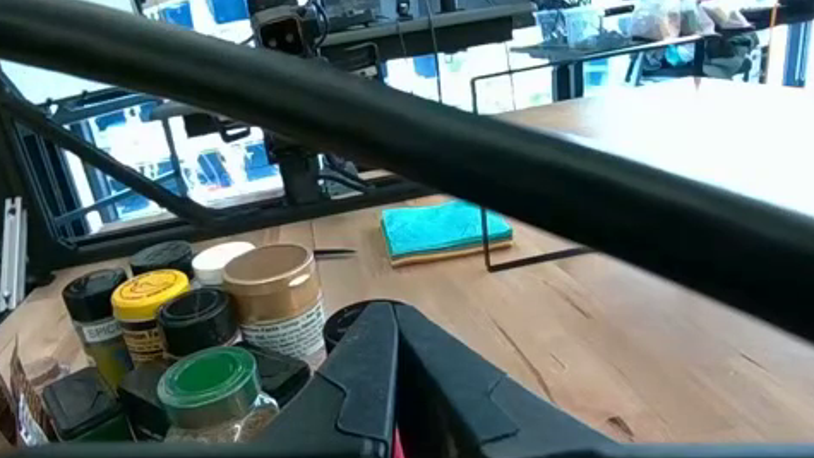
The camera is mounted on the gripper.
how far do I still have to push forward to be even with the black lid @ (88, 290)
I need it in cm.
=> 24.2 centimeters
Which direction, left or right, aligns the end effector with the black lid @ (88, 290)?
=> Left
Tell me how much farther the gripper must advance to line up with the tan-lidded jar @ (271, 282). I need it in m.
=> 0.208 meters
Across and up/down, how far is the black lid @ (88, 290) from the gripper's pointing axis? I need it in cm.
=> Left: 18.3 centimeters and down: 11.4 centimeters
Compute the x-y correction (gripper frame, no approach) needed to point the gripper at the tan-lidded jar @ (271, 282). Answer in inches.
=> Left: 2.1 inches and down: 3.6 inches
